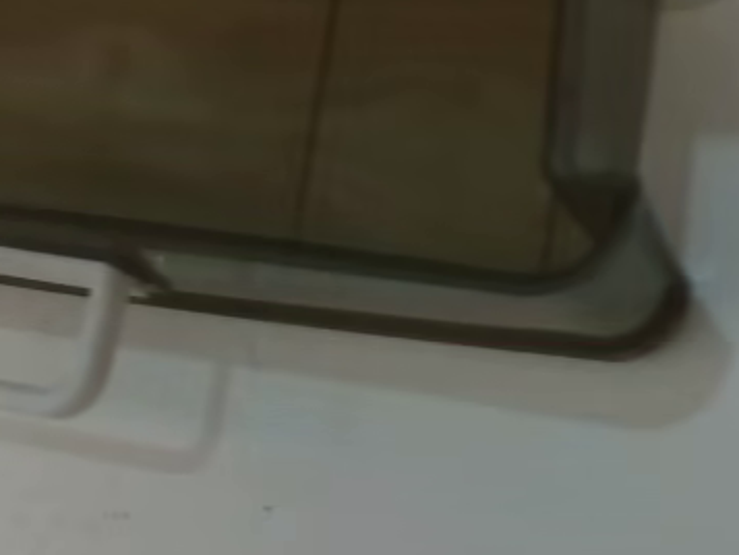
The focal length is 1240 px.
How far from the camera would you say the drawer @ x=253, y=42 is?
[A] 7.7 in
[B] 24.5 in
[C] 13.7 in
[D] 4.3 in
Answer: C
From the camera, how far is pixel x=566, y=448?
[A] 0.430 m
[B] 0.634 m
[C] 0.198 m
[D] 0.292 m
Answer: D
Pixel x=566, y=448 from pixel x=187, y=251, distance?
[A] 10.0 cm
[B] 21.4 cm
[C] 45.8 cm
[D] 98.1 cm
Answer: A
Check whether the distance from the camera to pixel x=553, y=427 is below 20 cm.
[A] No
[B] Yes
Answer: A
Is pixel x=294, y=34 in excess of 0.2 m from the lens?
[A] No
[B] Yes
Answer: B
